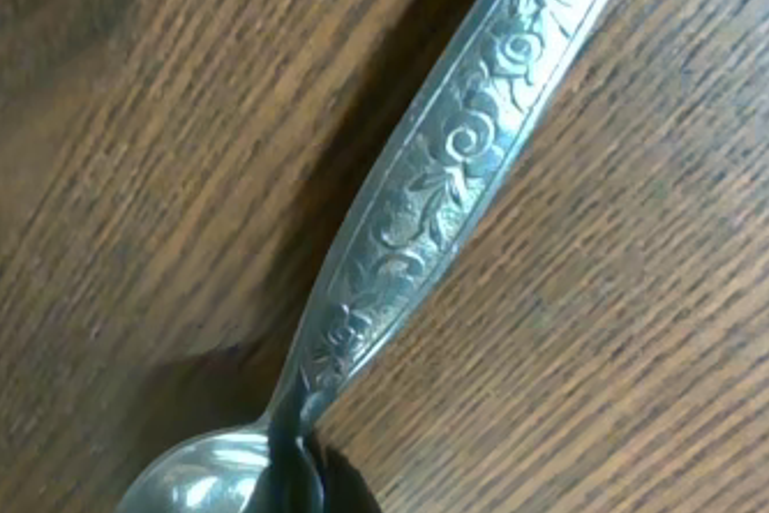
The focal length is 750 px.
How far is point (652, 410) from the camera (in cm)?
8.5
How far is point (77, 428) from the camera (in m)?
0.099
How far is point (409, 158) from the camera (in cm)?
7.6
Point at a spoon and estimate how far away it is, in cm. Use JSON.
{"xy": [504, 63], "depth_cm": 7.1}
